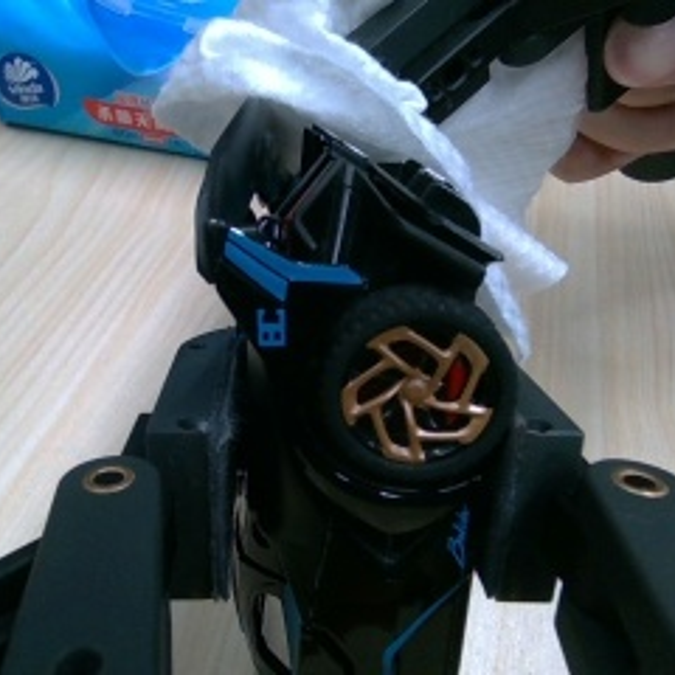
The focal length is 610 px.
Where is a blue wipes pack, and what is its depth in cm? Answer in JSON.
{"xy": [68, 60], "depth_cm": 28.4}
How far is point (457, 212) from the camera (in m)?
0.078
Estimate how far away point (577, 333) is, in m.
0.248
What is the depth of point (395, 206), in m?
0.076
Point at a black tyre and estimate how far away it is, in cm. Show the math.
Pixel: (414, 395)
Opposite edges: (416, 288), (416, 490)
Apparent size = 490 - 288 = 202 px
Physical size ≈ 2.5 cm
Distance = focal length * physical size / apparent size = 610 * 2.5 / 202 = 7.5 cm
